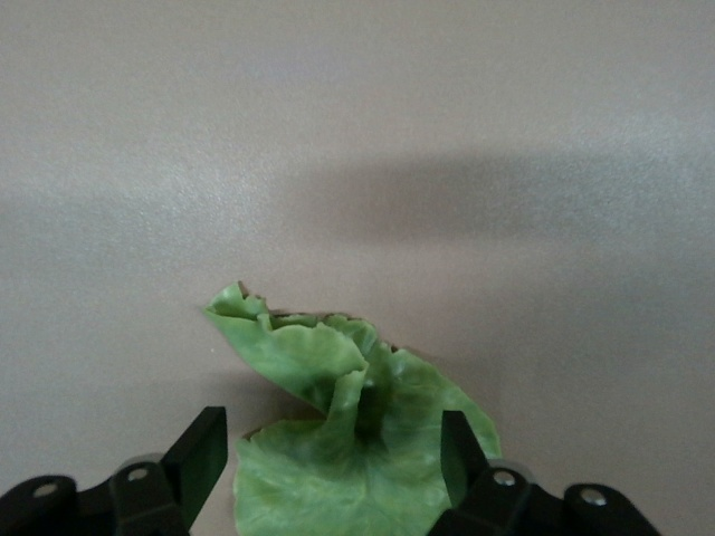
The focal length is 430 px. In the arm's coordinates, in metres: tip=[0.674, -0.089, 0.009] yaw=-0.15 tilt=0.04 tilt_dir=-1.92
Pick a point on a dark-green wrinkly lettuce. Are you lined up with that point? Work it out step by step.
Dark-green wrinkly lettuce: pixel (353, 471)
Where the gripper would land: (333, 436)
Offset right in the picture ≈ 0.007 m
Offset up in the picture ≈ -0.015 m
Picture right, in the arm's axes = (cos(yaw), sin(yaw)) = (cos(-0.15), sin(-0.15)) = (0.989, -0.149)
Picture up, in the arm's axes = (-sin(yaw), cos(yaw)) = (0.149, 0.989)
Move = offset right × picture right + offset up × picture up = 0.007 × (0.989, -0.149) + (-0.015) × (0.149, 0.989) = (0.005, -0.016) m
Goal = tip + move = (0.674, -0.089) + (0.005, -0.016) = (0.679, -0.105) m
Length of the move = √(0.005² + (-0.016)²) = 0.017 m
Lined up (within 0.02 m)? 0.017 < 0.02, so yes
